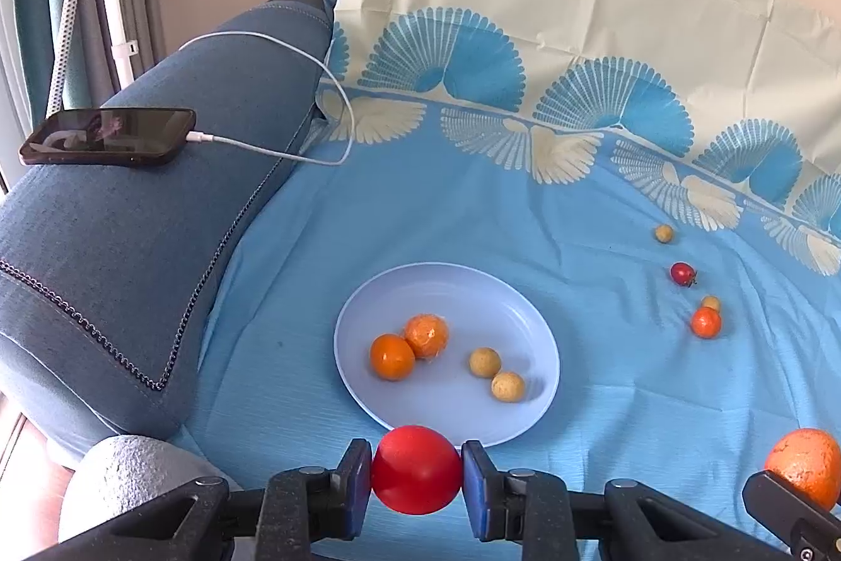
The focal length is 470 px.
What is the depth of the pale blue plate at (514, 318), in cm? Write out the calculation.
Real span: about 19.9 cm
Opposite edges: (336, 325), (559, 379)
Apparent span = sqrt((559 - 336)^2 + (379 - 325)^2) = 229 px
Depth = focal length * real span / apparent span = 470 * 19.9 / 229 = 40.8 cm
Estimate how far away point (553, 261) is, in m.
0.52
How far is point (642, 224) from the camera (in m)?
0.59
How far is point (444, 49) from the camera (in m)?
0.63
